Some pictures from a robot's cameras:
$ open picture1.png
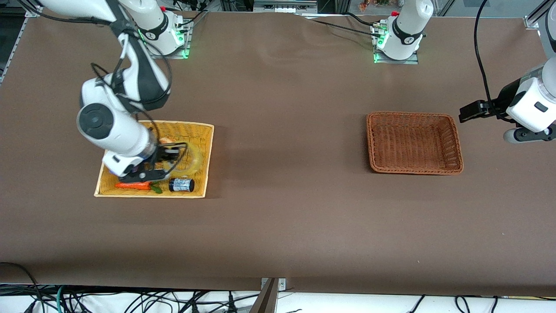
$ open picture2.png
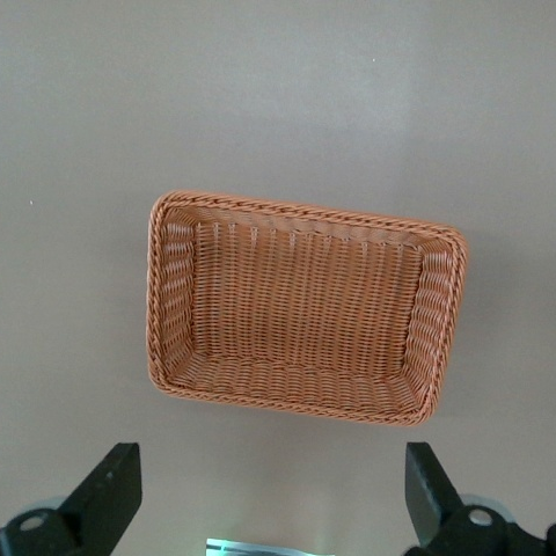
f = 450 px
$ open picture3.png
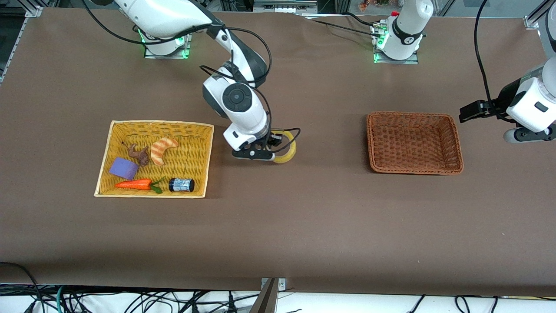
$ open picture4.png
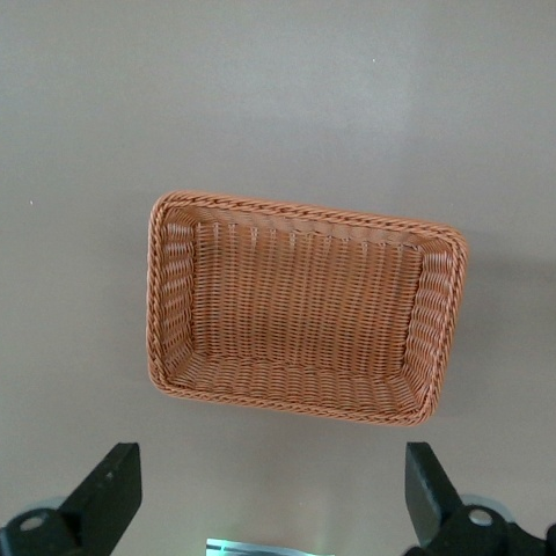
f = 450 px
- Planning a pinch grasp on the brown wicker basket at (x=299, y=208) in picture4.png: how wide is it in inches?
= 9.4
